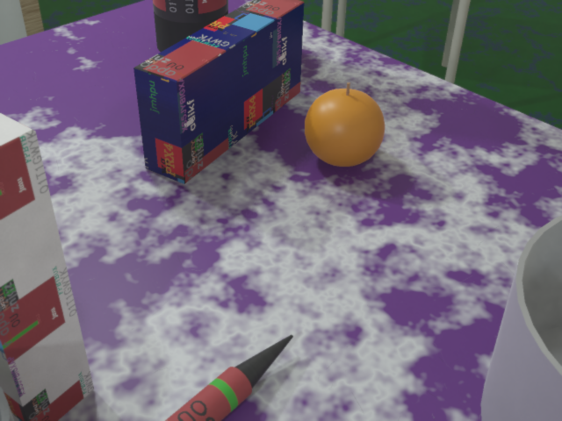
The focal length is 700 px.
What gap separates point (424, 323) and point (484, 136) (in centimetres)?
23.7

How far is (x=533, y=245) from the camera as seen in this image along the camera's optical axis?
35.1cm

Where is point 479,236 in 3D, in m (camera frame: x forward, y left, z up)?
(0.502, -0.142, -0.019)

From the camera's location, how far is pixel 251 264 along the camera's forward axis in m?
0.47

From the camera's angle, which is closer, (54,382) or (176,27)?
(54,382)

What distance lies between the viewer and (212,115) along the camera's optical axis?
54.3 cm

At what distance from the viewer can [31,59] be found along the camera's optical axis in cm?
70.5

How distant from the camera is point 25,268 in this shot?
1.017ft

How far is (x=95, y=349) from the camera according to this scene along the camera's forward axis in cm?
41.3

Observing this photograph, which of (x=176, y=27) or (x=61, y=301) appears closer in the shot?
(x=61, y=301)

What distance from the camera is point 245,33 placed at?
1.810ft

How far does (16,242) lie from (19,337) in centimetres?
5.2

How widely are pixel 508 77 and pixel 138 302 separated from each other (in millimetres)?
2198

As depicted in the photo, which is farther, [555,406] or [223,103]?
[223,103]

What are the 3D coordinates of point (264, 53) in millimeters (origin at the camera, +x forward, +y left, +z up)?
(579, 13, 130)

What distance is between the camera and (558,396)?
29.1 cm

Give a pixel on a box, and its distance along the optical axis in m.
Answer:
(218, 86), 0.536 m

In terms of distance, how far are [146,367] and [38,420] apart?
2.62 inches
